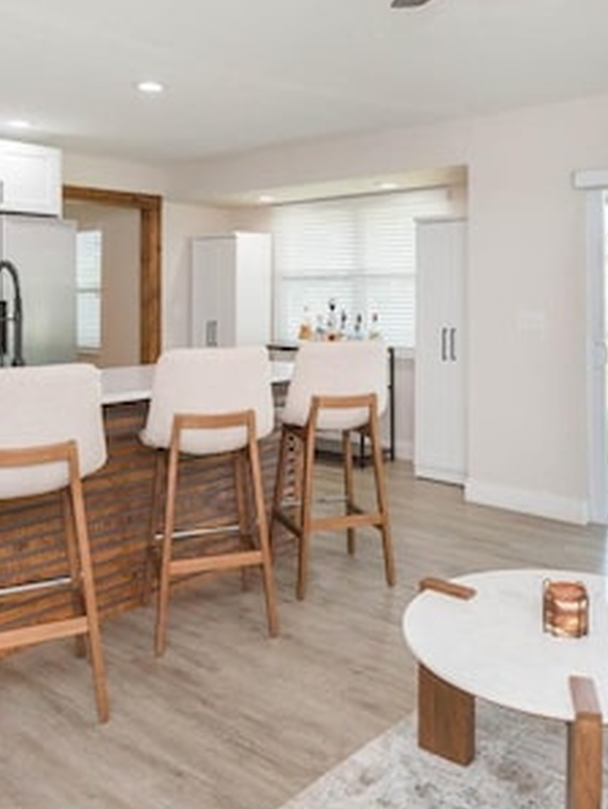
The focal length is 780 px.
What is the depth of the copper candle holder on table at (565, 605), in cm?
196.1
